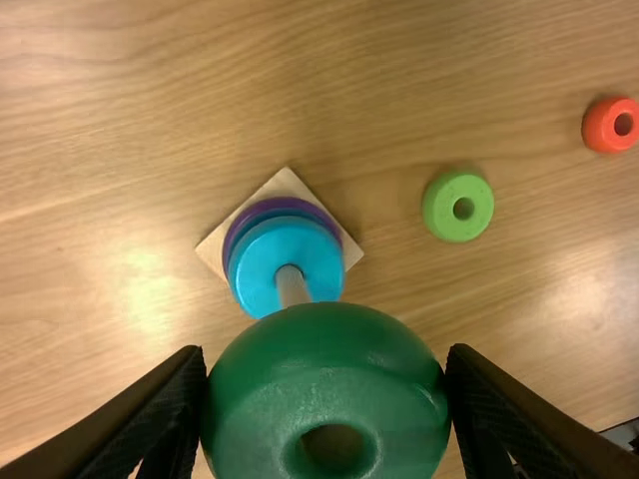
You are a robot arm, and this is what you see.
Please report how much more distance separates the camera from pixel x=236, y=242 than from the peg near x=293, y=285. Estimated 4.5 cm.
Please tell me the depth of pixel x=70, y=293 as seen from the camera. Its depth is about 26.7 cm.
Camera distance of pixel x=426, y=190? I'd say 29.2 cm.
